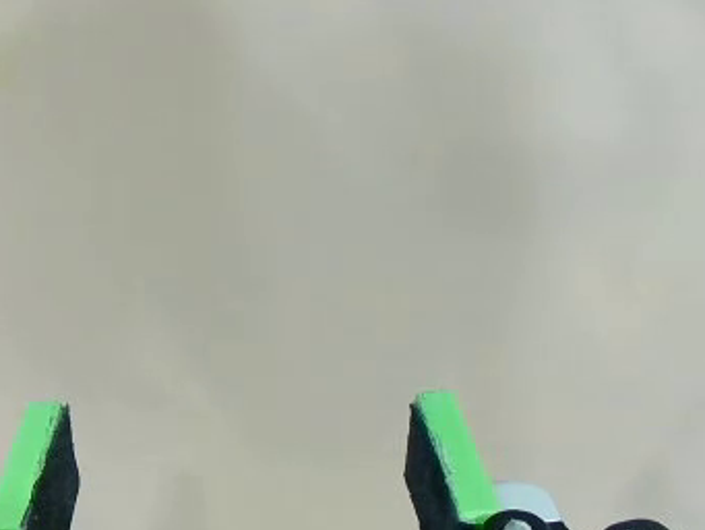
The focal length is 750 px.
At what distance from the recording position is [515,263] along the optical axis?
337 mm

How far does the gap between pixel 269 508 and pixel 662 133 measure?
0.884 ft

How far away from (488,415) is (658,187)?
0.486 ft

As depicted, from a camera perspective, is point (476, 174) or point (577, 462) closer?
point (577, 462)

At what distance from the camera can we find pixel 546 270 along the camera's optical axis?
33.6 centimetres

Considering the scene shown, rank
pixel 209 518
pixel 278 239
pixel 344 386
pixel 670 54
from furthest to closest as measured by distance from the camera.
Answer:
pixel 670 54
pixel 278 239
pixel 344 386
pixel 209 518

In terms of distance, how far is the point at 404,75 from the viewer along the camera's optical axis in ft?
1.254

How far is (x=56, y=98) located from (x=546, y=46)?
0.884 feet

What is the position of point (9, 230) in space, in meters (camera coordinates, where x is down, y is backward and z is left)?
(-0.016, -0.338, 0.166)

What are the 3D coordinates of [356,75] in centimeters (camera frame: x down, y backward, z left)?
(-9.8, -38.2, -0.3)

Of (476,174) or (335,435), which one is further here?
(476,174)

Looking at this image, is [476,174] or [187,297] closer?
[187,297]

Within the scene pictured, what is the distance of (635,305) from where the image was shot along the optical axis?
1.082 ft

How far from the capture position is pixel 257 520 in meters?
0.285

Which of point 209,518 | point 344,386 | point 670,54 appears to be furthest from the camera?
point 670,54

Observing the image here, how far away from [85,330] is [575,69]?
28.5 centimetres

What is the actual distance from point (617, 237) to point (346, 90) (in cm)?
15.4

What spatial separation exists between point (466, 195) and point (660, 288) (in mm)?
103

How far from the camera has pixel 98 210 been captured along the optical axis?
0.344 meters

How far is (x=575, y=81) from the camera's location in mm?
385

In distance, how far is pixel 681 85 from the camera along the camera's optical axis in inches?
15.24

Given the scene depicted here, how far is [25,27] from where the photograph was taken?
397 mm

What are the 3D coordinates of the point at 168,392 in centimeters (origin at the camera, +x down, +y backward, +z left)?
(5.4, -30.7, 7.6)
